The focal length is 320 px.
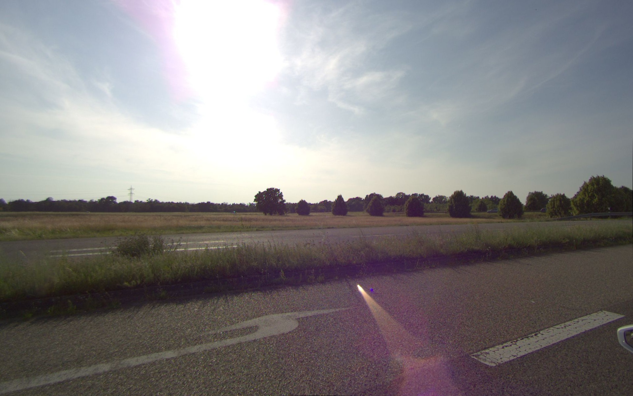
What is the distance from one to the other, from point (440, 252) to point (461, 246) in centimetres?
87

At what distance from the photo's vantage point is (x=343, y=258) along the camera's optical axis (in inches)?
275

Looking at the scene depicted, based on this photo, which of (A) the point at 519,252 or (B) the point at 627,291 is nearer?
(B) the point at 627,291

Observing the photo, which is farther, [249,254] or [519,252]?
[519,252]

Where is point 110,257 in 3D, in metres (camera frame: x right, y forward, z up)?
(-3.55, 5.53, -0.94)

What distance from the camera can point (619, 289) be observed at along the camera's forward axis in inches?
224

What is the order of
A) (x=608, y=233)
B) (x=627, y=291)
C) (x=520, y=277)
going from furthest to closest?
(x=608, y=233), (x=520, y=277), (x=627, y=291)

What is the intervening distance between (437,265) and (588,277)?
9.47 feet

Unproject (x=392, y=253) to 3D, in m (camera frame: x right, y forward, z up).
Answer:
(1.75, 7.72, -1.21)

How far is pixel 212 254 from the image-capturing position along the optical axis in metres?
6.04

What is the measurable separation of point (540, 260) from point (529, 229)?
3.92 metres

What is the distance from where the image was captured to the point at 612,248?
10903 mm

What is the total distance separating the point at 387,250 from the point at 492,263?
2655 mm

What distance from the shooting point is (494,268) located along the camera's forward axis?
7422mm

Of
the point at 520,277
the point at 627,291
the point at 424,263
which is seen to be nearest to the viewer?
the point at 627,291

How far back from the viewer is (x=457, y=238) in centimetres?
965

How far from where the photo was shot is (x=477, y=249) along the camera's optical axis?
9173 millimetres

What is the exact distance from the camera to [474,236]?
377 inches

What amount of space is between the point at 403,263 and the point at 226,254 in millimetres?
3923

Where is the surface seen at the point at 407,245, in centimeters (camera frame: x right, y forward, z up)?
(230, 846, -112)

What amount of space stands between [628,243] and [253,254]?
14186 mm

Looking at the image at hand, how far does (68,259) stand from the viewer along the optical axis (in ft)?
17.7

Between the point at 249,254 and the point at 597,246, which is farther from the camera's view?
the point at 597,246
